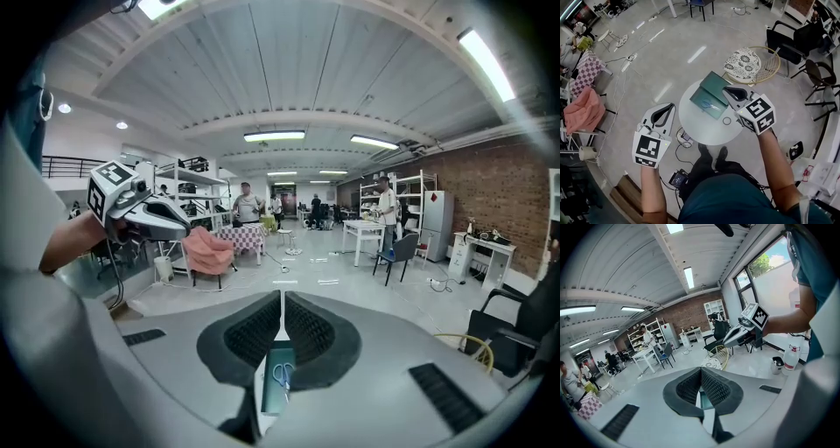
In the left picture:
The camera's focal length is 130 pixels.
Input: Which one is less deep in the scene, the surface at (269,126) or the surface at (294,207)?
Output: The surface at (269,126).
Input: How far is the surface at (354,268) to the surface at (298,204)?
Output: 4.05 m.
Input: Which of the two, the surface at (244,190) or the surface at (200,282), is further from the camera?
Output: The surface at (244,190).
